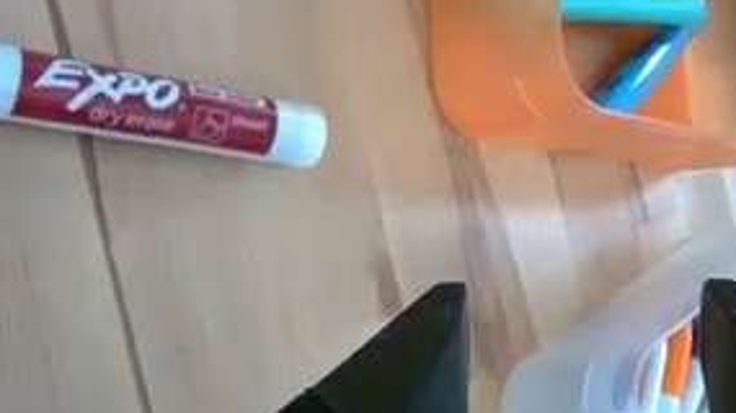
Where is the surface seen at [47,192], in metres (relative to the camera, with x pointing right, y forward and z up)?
(-0.076, 0.220, 0.004)

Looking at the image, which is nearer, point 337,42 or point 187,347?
point 187,347

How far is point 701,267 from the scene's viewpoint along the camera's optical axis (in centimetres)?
32.5

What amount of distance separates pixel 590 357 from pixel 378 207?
8.6 centimetres

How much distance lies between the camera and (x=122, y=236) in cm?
22.9

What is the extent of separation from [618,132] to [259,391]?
14.2 centimetres

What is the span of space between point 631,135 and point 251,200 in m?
0.131

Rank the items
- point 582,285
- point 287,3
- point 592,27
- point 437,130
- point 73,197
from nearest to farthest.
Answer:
point 73,197 → point 287,3 → point 437,130 → point 582,285 → point 592,27

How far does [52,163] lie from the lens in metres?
0.222

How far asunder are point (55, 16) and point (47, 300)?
0.235ft

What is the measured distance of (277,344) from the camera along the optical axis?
0.816ft

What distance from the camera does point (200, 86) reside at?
9.00 inches

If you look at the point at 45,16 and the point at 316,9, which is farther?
the point at 316,9

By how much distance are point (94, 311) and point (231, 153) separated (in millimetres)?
53

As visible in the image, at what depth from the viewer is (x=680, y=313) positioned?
272 millimetres

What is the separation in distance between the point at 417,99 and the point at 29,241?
132 millimetres

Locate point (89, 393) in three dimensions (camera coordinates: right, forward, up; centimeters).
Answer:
(-6.5, 21.8, -4.5)

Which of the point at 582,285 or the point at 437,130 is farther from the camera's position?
the point at 582,285

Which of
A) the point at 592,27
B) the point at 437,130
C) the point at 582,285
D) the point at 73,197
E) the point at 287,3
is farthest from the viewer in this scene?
the point at 592,27

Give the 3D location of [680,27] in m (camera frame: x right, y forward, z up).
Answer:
(0.141, 0.360, 0.081)

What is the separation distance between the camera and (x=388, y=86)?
28.8 cm

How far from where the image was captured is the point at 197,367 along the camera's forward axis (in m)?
0.234

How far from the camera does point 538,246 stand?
31.9cm
